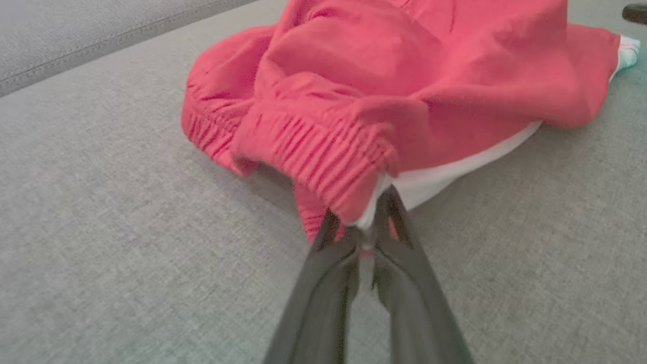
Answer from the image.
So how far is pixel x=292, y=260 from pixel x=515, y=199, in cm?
Roughly 9.8 cm.
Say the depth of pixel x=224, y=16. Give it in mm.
Roughly 350 mm.
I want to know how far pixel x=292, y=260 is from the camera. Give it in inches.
Roughly 5.5 in.
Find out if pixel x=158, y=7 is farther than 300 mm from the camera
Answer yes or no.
Yes.
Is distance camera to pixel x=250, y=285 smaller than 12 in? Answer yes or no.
Yes.
